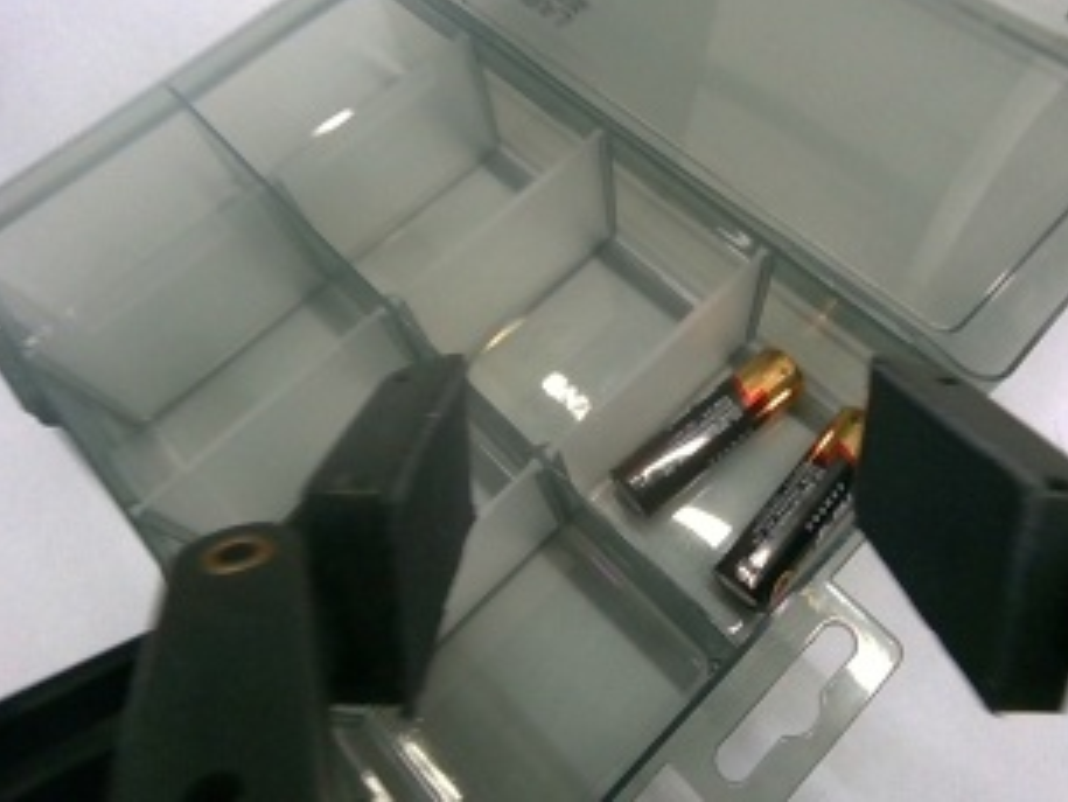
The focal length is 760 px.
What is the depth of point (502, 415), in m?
0.182
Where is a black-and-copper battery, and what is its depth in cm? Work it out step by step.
Position in the image: (758, 390)
Endpoints: (621, 499), (794, 362)
Size in pixels = sqrt((794 - 621)^2 + (499 - 362)^2) = 221 px
True size ≈ 5.1 cm
Depth = focal length * true size / size in pixels = 760 * 5.1 / 221 = 17.5 cm
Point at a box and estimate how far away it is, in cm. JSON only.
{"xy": [586, 173], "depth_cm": 18.1}
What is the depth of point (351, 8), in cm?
21.0
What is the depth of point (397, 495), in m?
0.069
